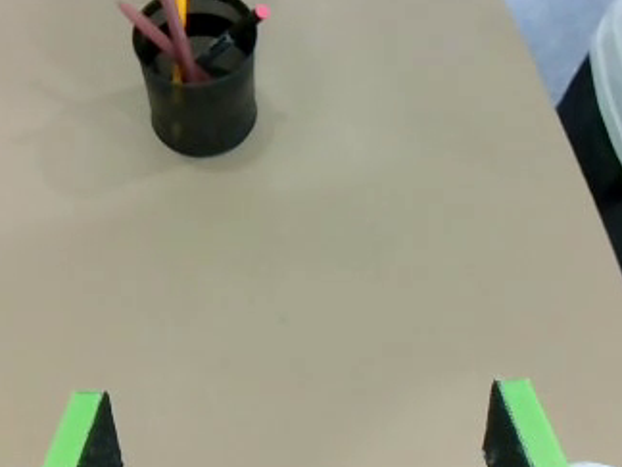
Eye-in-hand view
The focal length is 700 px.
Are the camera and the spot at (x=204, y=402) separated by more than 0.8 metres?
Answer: No.
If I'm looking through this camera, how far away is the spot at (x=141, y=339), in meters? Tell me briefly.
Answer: 0.461 metres.
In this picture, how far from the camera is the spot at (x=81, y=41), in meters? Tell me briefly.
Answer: Roughly 0.545 metres.
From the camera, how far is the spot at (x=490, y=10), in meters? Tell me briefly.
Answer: About 0.590 metres.
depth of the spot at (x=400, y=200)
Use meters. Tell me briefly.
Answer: It's roughly 0.513 metres from the lens.
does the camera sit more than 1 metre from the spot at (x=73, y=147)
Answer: No.
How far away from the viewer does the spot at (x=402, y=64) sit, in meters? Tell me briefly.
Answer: Roughly 0.559 metres.
